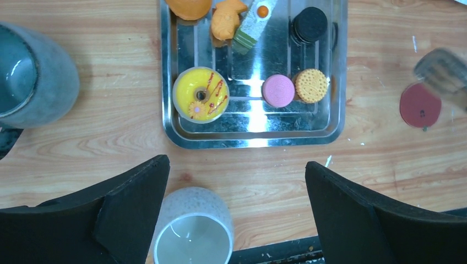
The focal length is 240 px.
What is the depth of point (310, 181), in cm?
13.8
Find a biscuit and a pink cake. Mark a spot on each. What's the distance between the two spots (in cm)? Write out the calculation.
Biscuit: at (311, 81), depth ≈ 33.3 cm
Pink cake: at (277, 85), depth ≈ 32.6 cm
Offset across the image ≈ 5.0 cm
Depth offset = 33.3 - 32.6 = 0.7 cm
Straight-line distance = √(offset across the image² + depth offset²) = √(5.0² + 0.7²) = 5.0 cm
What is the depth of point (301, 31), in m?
0.322
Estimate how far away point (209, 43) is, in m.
0.310
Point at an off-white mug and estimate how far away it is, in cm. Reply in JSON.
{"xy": [193, 232], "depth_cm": 31.8}
